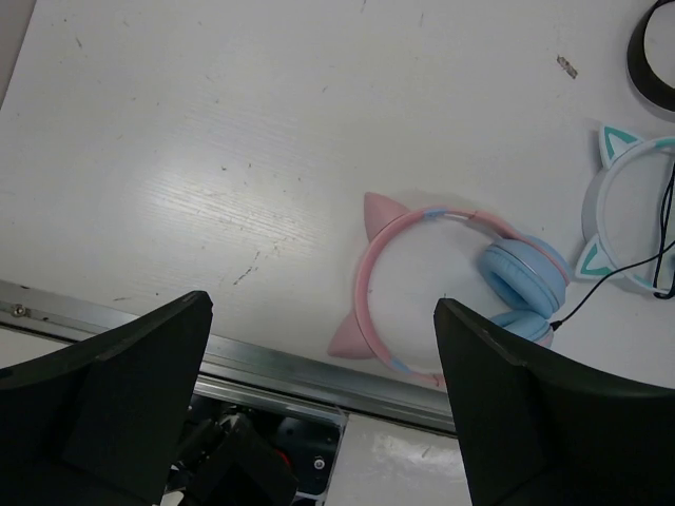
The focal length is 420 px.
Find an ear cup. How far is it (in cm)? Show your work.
Pixel: (519, 273)
Edge pixels: (491, 244), (556, 310)
Size in pixels = √((556 - 491)² + (310 - 244)²) = 93 px
Actual size ≈ 8.4 cm
Distance = focal length · actual size / size in pixels = 420 · 8.4 / 93 = 37.9 cm
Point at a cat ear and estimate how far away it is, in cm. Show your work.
Pixel: (381, 210)
Edge pixels: (365, 194), (387, 223)
Size in pixels = √((387 - 365)² + (223 - 194)²) = 36 px
Actual size ≈ 3.8 cm
Distance = focal length · actual size / size in pixels = 420 · 3.8 / 36 = 44.3 cm
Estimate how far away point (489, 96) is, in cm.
44.8
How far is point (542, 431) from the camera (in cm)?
7.3
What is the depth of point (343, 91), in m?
0.429
